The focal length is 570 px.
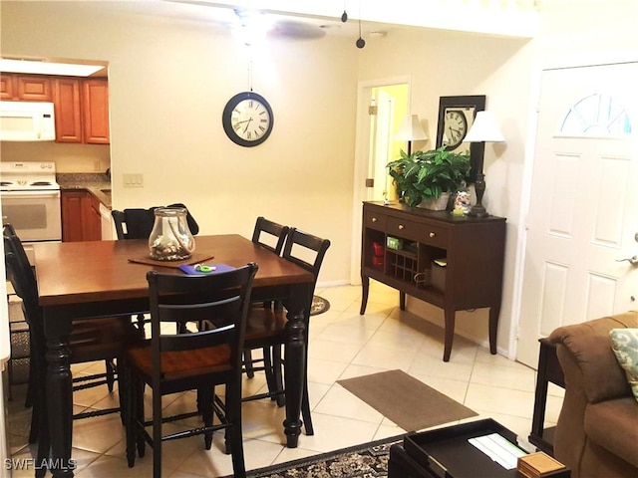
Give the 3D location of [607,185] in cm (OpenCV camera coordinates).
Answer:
(163, -30, 325)

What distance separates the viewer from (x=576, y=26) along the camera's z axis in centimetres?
339

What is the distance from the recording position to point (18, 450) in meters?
2.74

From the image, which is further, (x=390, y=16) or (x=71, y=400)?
(x=390, y=16)

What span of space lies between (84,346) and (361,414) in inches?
59.2

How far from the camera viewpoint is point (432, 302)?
402 centimetres

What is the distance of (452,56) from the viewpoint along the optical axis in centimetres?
437

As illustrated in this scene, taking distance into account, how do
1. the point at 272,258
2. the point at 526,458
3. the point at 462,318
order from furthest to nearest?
the point at 462,318 > the point at 272,258 > the point at 526,458

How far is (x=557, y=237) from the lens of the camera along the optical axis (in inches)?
142

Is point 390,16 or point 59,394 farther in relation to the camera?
point 390,16

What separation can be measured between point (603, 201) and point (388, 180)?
3034 millimetres

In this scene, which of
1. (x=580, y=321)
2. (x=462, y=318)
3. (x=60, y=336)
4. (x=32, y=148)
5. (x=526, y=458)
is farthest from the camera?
(x=32, y=148)

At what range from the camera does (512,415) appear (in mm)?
3186

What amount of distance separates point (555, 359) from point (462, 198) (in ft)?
5.50

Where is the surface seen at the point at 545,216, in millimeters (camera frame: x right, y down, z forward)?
(1456, -144, 3682)

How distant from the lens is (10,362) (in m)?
3.38

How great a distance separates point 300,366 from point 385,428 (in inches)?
26.1

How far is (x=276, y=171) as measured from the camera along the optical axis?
17.6 feet

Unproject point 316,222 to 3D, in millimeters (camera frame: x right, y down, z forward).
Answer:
(-25, -163, 5668)

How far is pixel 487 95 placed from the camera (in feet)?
13.3

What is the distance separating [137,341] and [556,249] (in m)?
2.56

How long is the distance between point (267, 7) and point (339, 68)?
260cm

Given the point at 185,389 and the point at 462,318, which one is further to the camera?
the point at 462,318
